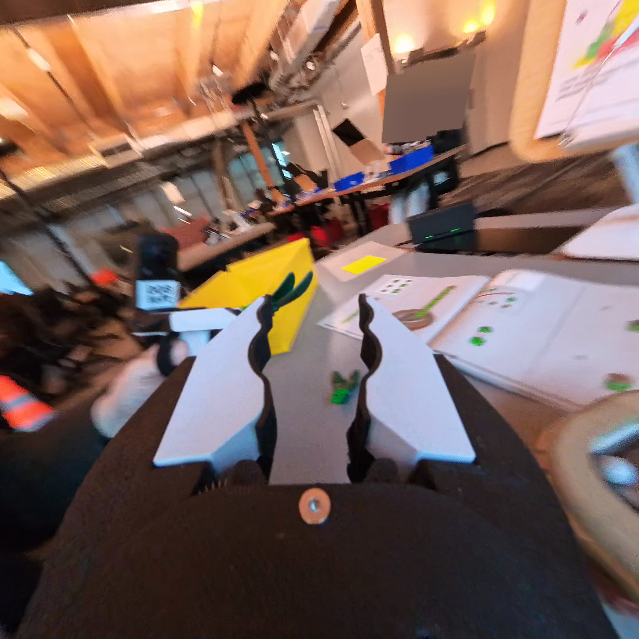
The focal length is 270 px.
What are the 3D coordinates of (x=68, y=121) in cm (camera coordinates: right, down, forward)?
(-436.5, -343.5, 465.4)

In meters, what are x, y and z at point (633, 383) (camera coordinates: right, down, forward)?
(0.219, 0.044, 0.187)

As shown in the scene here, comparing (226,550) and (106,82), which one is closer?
(226,550)

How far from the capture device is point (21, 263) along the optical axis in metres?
4.738

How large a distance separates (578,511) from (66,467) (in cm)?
40.1

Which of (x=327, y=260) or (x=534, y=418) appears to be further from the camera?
(x=327, y=260)

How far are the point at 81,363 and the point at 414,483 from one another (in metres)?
4.204

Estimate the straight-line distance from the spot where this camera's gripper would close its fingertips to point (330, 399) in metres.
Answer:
0.166

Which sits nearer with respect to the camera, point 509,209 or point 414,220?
point 414,220

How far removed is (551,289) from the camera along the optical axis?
11.40 inches

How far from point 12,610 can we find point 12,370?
321.4 centimetres

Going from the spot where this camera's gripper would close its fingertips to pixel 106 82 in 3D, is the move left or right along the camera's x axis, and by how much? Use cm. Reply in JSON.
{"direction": "left", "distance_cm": 297.9}

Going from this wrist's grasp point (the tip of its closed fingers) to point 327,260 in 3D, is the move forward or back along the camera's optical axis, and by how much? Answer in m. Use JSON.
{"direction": "forward", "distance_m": 0.608}

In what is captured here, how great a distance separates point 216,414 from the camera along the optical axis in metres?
0.072

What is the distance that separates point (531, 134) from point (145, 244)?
18.02 inches

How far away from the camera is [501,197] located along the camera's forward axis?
9.915 ft

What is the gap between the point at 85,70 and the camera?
3.813 metres

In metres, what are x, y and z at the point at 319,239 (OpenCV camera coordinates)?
(0.007, -1.192, 3.994)

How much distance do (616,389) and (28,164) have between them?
7.310 meters

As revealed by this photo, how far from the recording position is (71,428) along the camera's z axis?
27.8 cm

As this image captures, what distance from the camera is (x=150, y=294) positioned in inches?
11.26

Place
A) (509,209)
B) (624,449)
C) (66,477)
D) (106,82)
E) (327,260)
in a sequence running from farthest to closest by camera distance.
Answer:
(106,82), (509,209), (327,260), (66,477), (624,449)

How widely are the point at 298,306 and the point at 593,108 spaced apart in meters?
0.419

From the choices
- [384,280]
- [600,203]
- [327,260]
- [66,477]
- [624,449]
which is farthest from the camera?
[600,203]

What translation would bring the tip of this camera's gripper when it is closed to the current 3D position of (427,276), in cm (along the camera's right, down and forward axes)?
(18.2, -5.9, 29.3)

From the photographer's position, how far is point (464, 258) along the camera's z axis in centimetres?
45.1

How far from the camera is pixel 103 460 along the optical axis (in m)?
0.062
